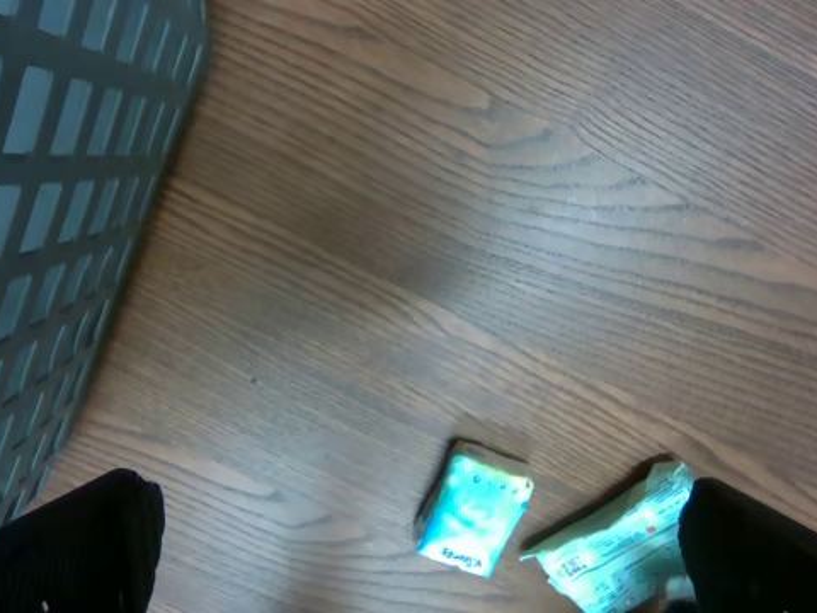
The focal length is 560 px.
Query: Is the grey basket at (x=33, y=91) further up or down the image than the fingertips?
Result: up
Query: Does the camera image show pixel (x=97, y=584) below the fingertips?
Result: yes
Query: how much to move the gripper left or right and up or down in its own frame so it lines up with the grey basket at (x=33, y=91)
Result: 4.4 in left / 2.3 in up
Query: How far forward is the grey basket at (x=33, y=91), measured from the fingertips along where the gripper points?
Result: approx. 3.9 in
